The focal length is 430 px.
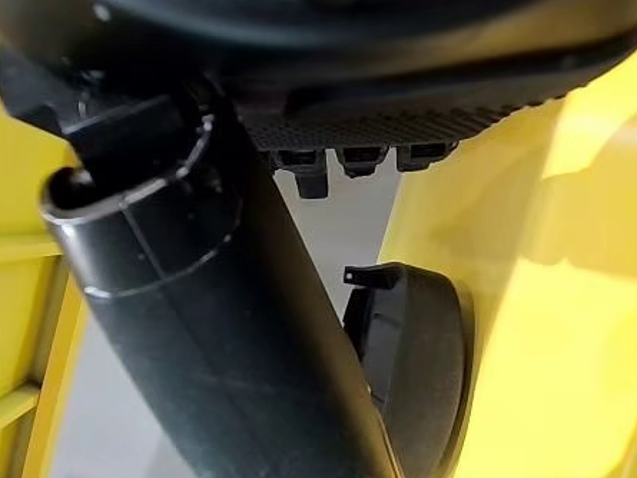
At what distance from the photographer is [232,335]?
0.178 feet

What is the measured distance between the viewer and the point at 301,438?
6.3 centimetres

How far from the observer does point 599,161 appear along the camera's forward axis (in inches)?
6.71

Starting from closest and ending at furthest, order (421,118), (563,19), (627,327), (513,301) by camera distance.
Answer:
(563,19) < (421,118) < (627,327) < (513,301)

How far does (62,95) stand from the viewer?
5.3 centimetres

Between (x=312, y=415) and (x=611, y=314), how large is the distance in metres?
0.128

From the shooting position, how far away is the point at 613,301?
145 mm

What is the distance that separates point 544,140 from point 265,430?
0.209m

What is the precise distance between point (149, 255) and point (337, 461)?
0.145 ft

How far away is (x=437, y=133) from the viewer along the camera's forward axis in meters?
0.081

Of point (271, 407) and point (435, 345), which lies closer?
point (271, 407)

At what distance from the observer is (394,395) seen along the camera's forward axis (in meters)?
0.214

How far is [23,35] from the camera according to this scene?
1.95 inches

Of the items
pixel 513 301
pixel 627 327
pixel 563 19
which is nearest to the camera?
pixel 563 19

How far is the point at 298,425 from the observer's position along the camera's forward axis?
0.062m

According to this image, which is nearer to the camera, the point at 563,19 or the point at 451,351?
the point at 563,19

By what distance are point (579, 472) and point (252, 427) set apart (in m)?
0.132

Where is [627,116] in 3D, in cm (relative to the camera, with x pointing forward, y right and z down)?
(16.2, 11.3, -4.5)

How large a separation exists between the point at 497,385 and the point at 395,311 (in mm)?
59

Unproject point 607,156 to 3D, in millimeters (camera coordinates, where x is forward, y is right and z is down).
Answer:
(167, 109, -31)

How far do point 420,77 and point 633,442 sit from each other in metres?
0.130

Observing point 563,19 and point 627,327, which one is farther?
point 627,327

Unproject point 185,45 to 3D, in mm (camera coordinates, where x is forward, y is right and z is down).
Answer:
(47, -14, -21)
